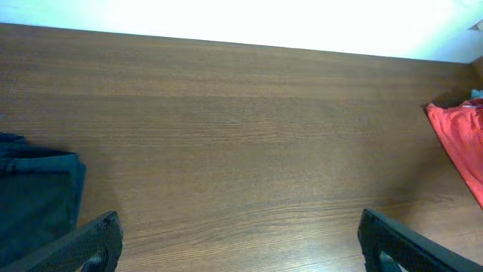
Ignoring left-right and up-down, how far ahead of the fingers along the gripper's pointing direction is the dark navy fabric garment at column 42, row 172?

Something like 20.0 centimeters.

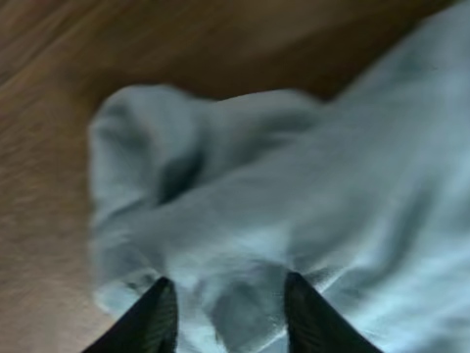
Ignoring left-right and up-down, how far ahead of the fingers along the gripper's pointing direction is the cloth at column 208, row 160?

Something like 2.9 centimeters.

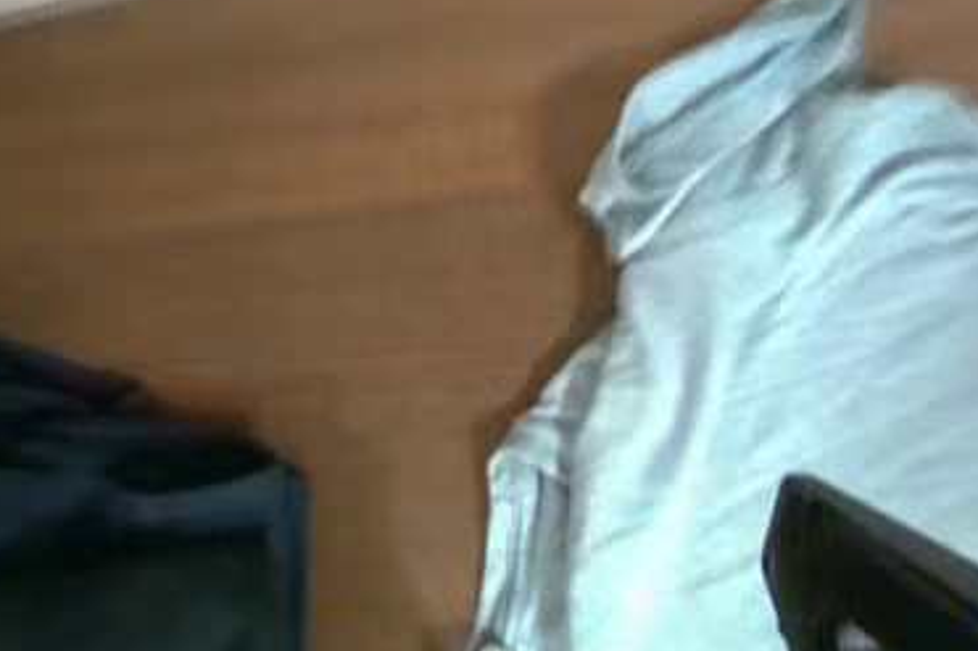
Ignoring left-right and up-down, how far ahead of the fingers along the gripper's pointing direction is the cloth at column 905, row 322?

Something like 23.6 centimeters.

